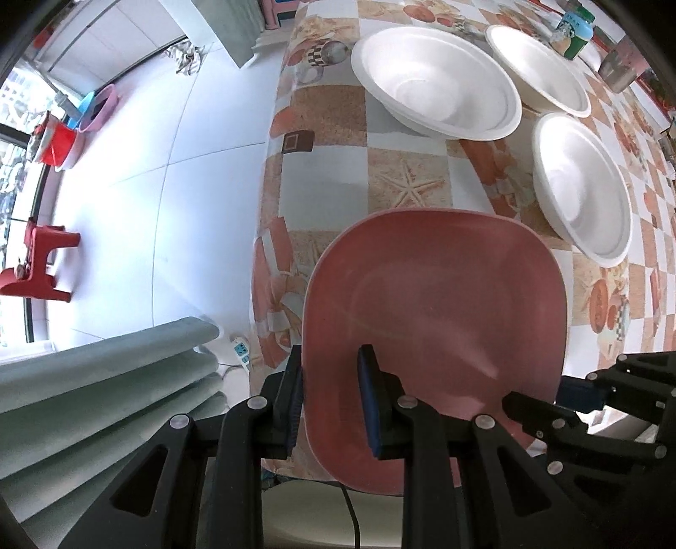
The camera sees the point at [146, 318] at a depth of 770 mm.
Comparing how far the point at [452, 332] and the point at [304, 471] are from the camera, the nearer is the point at [452, 332].
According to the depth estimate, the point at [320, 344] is 118 mm from the camera.
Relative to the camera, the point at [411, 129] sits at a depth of 179 mm.
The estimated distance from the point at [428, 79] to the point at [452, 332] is 222 mm.
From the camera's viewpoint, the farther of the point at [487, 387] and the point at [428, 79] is the point at [428, 79].
